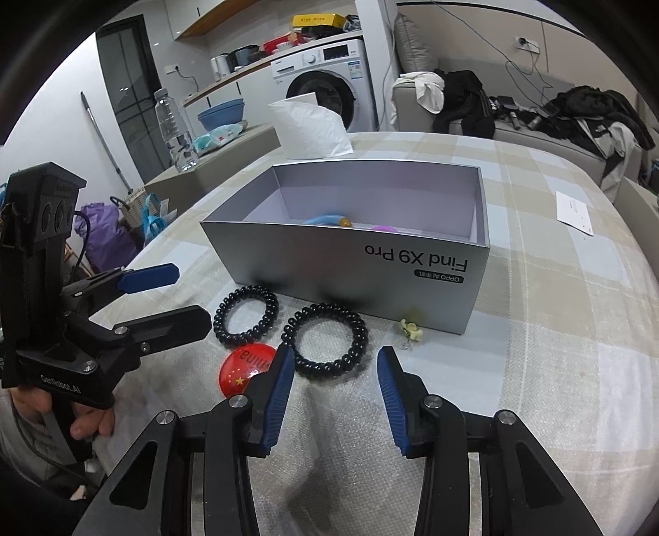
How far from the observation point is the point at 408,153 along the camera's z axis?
0.354 metres

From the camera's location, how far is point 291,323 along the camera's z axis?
0.513ft

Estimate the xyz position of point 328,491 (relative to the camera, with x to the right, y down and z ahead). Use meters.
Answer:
(-0.004, 0.095, 0.090)

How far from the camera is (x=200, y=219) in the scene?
12.88 inches

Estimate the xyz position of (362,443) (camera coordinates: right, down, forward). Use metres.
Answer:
(0.012, 0.075, 0.105)

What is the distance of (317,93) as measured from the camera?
119.1 cm

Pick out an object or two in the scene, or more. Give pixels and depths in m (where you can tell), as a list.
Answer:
- checked-cloth counter (556, 330)
- round red badge (247, 365): 0.139 m
- open grey cardboard box (354, 264): 0.129 m

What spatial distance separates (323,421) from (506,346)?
0.111 m

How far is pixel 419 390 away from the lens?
0.263ft

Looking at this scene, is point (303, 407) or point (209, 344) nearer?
point (303, 407)

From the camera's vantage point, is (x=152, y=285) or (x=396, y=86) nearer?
(x=152, y=285)

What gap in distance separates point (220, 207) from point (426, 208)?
0.162 m

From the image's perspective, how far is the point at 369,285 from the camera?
136 mm

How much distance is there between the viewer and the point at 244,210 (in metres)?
0.198

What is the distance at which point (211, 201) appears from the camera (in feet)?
1.216

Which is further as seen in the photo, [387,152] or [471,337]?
[387,152]

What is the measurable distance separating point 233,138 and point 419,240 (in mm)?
694

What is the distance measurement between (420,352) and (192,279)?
21.7 cm
